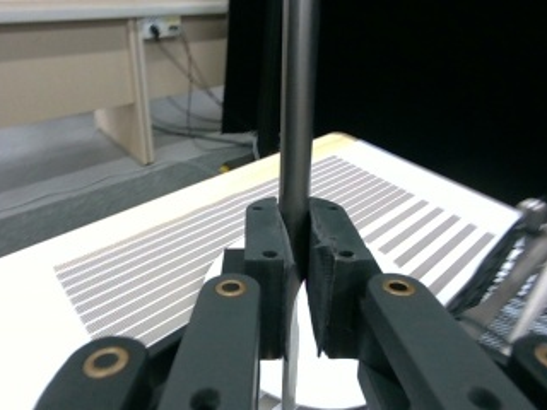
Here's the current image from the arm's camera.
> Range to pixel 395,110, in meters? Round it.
The estimated depth of pixel 395,110 from the camera is 1.33 meters.
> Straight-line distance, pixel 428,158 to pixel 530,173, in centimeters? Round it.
The distance separating pixel 428,158 and pixel 530,173 is roughly 30 centimeters.
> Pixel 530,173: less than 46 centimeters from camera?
no
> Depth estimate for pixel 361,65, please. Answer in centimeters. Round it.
From the viewpoint of this photo, pixel 361,65 is 136 centimeters away.
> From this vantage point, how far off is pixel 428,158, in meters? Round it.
The distance from the camera to pixel 428,158 is 1.30 meters.
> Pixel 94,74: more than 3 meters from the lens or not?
no
